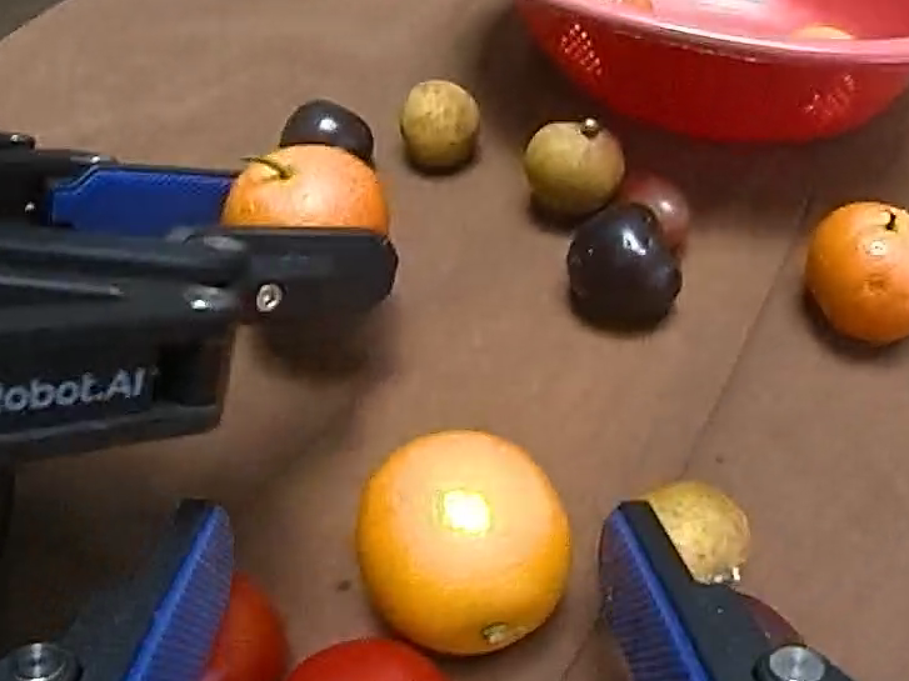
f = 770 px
I need the dark purple fruit @ [622, 264] at the orange @ [462, 529]. Do I move it left or right in the picture? -> left
The orange @ [462, 529] is the target. Does the dark purple fruit @ [622, 264] need to go farther from the camera or closer to it to reach it? Answer with one word. -> closer
can you tell me if the orange @ [462, 529] is down or up from the dark purple fruit @ [622, 264] in the picture? -> down
Based on the photo, is the orange @ [462, 529] too wide to grip with fingers that open to 3 inches? (yes/no) -> no
Is the width of the dark purple fruit @ [622, 264] over 2 inches? (yes/no) -> no
